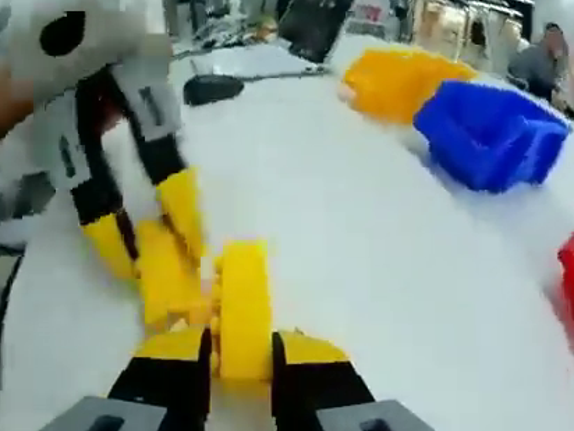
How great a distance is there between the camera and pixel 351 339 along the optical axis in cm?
13.4

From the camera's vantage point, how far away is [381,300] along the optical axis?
0.15 meters

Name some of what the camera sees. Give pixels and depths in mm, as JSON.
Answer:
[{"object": "upright yellow block", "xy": [244, 301], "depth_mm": 112}]

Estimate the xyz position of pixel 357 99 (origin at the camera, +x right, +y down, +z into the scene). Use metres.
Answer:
(0.102, -0.158, 0.381)

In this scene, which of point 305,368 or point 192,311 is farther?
point 192,311

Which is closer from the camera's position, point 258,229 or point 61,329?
point 61,329

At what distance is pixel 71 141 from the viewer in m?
0.13

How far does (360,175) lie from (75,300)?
234mm

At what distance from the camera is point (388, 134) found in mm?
316

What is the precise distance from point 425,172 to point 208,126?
0.24 metres

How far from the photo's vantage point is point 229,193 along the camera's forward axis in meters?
0.22

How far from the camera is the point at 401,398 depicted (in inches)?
4.28

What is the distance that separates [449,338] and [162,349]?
0.451 ft

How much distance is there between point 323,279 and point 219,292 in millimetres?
65

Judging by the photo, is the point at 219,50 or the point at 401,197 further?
the point at 219,50

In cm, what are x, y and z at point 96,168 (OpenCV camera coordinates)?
(-10.4, -2.5, 13.6)

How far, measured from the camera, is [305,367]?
8.3 centimetres

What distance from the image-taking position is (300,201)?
0.22 m
